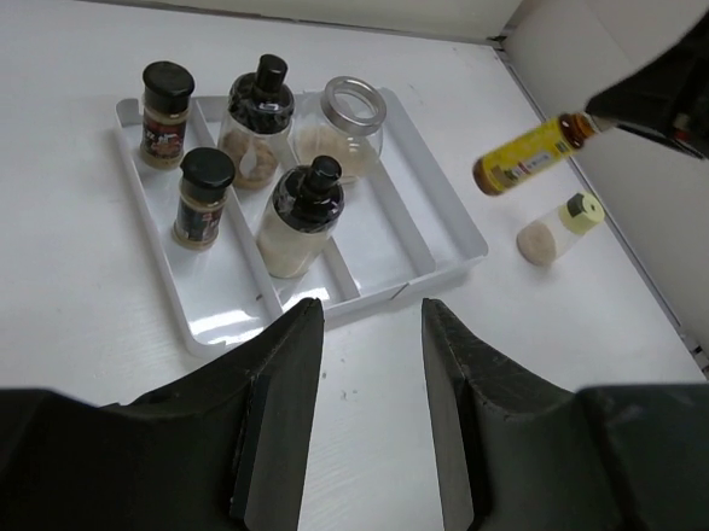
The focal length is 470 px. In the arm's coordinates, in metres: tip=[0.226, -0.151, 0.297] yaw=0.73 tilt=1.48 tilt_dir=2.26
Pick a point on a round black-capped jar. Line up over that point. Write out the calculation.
Round black-capped jar: pixel (208, 167)
Going straight down, the gripper lands at: (226, 461)
Offset right in the image ≈ -0.066 m
Offset up in the image ≈ 0.195 m
Image right, in the arm's axes = (cos(yaw), sin(yaw)) = (cos(0.73), sin(0.73)) = (0.745, 0.667)
Image up, in the arm's axes = (-sin(yaw), cos(yaw)) = (-0.667, 0.745)
Move = offset right × image right + offset up × image up = -0.066 × (0.745, 0.667) + 0.195 × (-0.667, 0.745) = (-0.179, 0.101) m
Target = tip + move = (0.226, -0.151) + (-0.179, 0.101) = (0.047, -0.050) m
Length of the move = √((-0.179)² + 0.101²) = 0.206 m
Lined up to begin with (within 0.02 m)? 0.206 ≥ 0.02, so no
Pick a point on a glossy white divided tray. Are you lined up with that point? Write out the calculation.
Glossy white divided tray: pixel (406, 237)
Going straight down, the gripper lands at: (226, 461)
Offset right in the image ≈ 0.157 m
Offset up in the image ≈ 0.255 m
Image right, in the arm's axes = (cos(yaw), sin(yaw)) = (cos(0.73), sin(0.73)) = (0.745, 0.667)
Image up, in the arm's axes = (-sin(yaw), cos(yaw)) = (-0.667, 0.745)
Move = offset right × image right + offset up × image up = 0.157 × (0.745, 0.667) + 0.255 × (-0.667, 0.745) = (-0.053, 0.295) m
Target = tip + move = (0.226, -0.151) + (-0.053, 0.295) = (0.173, 0.144) m
Length of the move = √((-0.053)² + 0.295²) = 0.300 m
Lined up (within 0.02 m)? 0.300 ≥ 0.02, so no
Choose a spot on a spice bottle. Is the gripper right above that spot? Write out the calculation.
Spice bottle: pixel (167, 80)
Going straight down, the gripper lands at: (226, 461)
Offset right in the image ≈ -0.116 m
Offset up in the image ≈ 0.273 m
Image right, in the arm's axes = (cos(yaw), sin(yaw)) = (cos(0.73), sin(0.73)) = (0.745, 0.667)
Image up, in the arm's axes = (-sin(yaw), cos(yaw)) = (-0.667, 0.745)
Move = offset right × image right + offset up × image up = -0.116 × (0.745, 0.667) + 0.273 × (-0.667, 0.745) = (-0.269, 0.126) m
Target = tip + move = (0.226, -0.151) + (-0.269, 0.126) = (-0.043, -0.025) m
Length of the move = √((-0.269)² + 0.126²) = 0.297 m
Lined up (within 0.02 m)? 0.297 ≥ 0.02, so no
